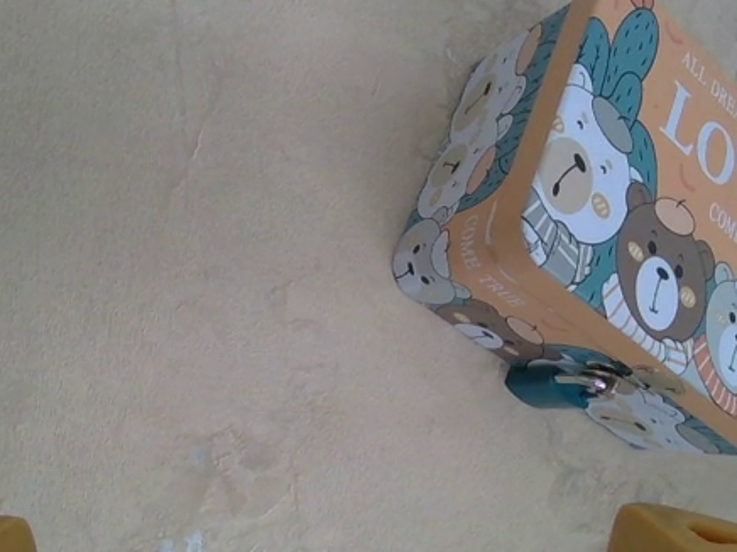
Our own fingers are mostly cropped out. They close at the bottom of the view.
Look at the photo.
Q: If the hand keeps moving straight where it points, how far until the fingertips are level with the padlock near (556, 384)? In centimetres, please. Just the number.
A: 15.4
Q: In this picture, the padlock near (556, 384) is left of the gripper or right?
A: right
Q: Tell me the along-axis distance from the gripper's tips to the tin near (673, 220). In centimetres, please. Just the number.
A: 15.5
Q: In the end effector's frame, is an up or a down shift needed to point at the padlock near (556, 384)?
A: down
